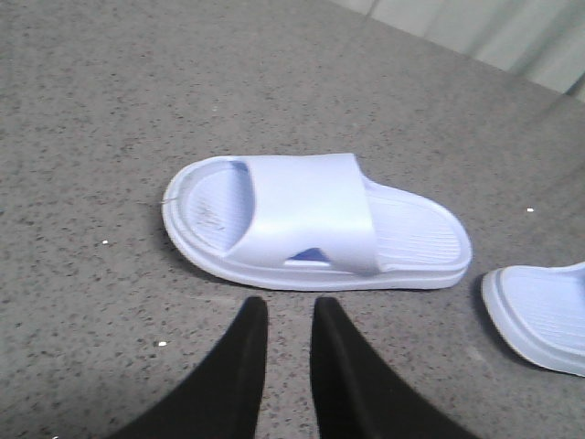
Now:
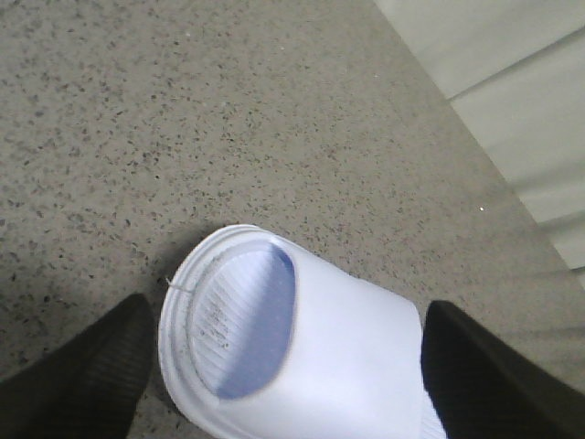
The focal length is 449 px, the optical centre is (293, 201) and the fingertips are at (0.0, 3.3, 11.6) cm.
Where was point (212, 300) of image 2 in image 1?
[198, 205]
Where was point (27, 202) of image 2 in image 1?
[60, 199]
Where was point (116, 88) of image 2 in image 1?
[84, 117]
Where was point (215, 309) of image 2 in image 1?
[203, 210]
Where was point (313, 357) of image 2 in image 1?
[275, 207]
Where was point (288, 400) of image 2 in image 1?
[266, 235]
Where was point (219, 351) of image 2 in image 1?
[219, 232]
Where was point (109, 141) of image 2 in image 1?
[94, 149]
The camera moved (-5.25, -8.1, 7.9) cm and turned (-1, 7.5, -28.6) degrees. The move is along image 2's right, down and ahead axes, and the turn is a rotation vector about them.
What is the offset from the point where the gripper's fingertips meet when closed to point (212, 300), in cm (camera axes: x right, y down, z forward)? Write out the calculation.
Match in image 1: (198, 205)
Lens distortion: small
With the camera's turn undone = (198, 205) rotated by (1, -7.5, 28.6) degrees = (149, 135)
Shift in y = 135 - 300 = -165 px
Pixels from centre = 135 - 201 = -66 px
Depth = (focal length * move down - pixels from centre * move ahead) / shift = (449 * (-8.1) - (-66) * 7.9) / (-165) = (-3636.9 - (-521.4)) / (-165) = -3115.5 / (-165) = 18.9 cm
Right of the camera = (x - centre x) * depth / focal length = (212 - 293) * 18.9 / 449 = -3.4 cm
Down from the camera = (y - centre y) * depth / focal length = (300 - 201) * 18.9 / 449 = 4.2 cm
Offset = (right, down, depth) - fingertips = (-3.4, 4.2, 18.9) - (0.0, 3.3, 11.6) = (-3.4, 0.9, 7.3) cm
Would the fingertips close on that exact spot? no
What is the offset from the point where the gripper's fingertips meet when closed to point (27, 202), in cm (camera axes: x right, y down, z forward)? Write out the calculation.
Match in image 1: (60, 199)
Lens distortion: small
With the camera's turn undone = (60, 199) rotated by (1, -7.5, 28.6) degrees = (16, 55)
Shift in y = 55 - 202 = -147 px
Pixels from centre = 55 - 201 = -146 px
Depth = (focal length * move down - pixels from centre * move ahead) / shift = (449 * (-8.1) - (-146) * 7.9) / (-147) = (-3636.9 - (-1153.4)) / (-147) = -2483.5 / (-147) = 16.9 cm
Right of the camera: about -9.8 cm
Down from the camera: about 0.0 cm
Offset = (right, down, depth) - fingertips = (-9.8, 0.0, 16.9) - (0.0, 3.3, 11.6) = (-9.8, -3.3, 5.3) cm
Would the fingertips close on that exact spot? no
